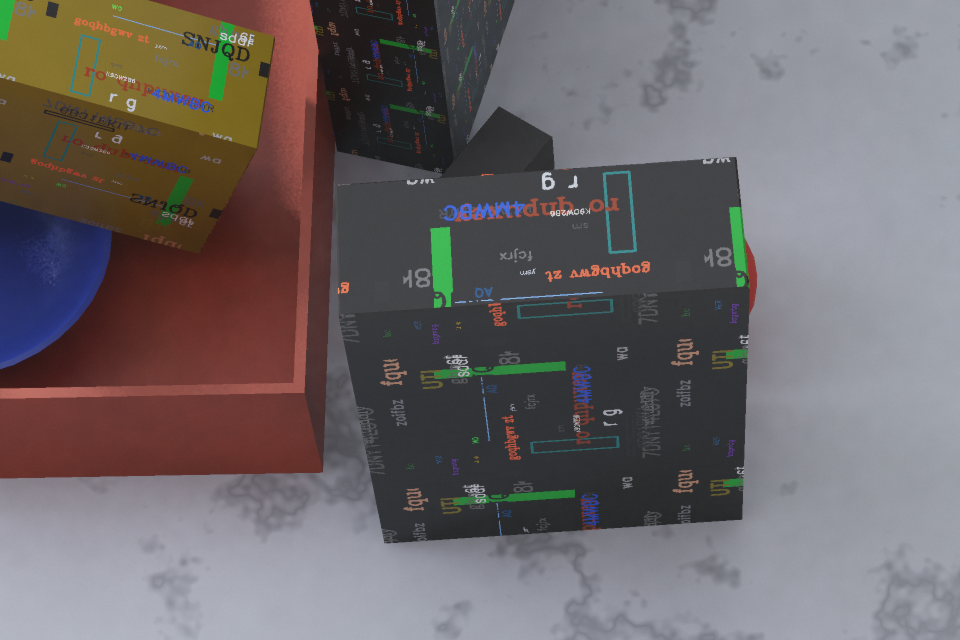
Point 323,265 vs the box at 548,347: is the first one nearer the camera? no
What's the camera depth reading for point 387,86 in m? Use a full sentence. In camera coordinates, point 387,86 has a depth of 1.39 metres.
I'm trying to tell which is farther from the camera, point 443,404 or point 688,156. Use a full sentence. Comparing point 688,156 and point 443,404, the more distant object is point 688,156.
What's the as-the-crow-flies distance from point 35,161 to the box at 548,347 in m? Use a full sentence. The distance of point 35,161 from the box at 548,347 is about 0.28 metres.
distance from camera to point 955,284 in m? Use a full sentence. The scene depth at point 955,284 is 1.40 metres.
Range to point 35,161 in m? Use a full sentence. The picture puts point 35,161 at a depth of 1.36 metres.
